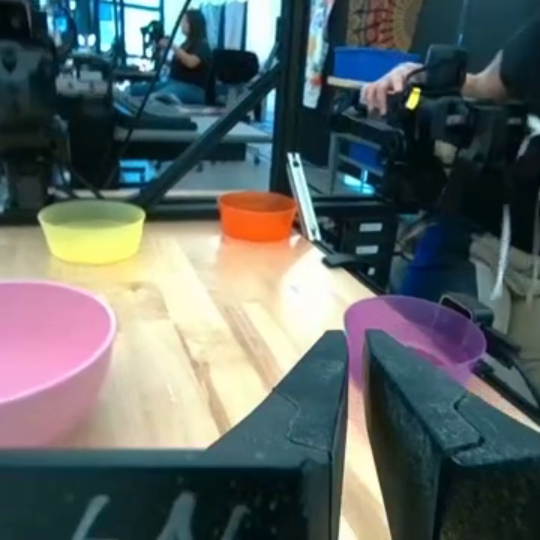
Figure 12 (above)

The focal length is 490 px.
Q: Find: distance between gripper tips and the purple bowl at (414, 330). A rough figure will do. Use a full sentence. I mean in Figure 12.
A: The purple bowl at (414, 330) is located 36 centimeters from the end effector's fingertips.
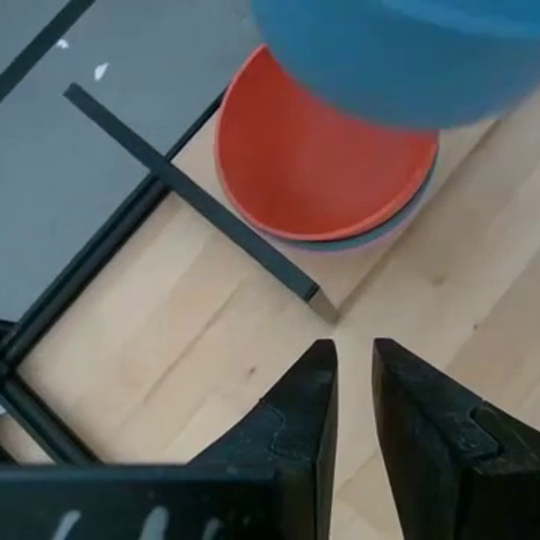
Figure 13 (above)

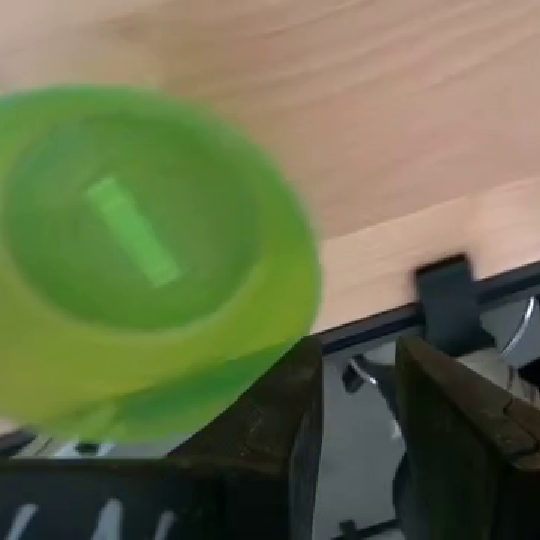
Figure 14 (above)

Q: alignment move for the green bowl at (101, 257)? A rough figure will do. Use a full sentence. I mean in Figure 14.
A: To point right at the green bowl at (101, 257), I need to shift 9 centimeters left and 0 centimeters up.
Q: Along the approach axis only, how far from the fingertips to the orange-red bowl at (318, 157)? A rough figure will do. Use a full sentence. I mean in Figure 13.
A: The remaining forward travel before the fingers are even with the orange-red bowl at (318, 157) is 26 centimeters.
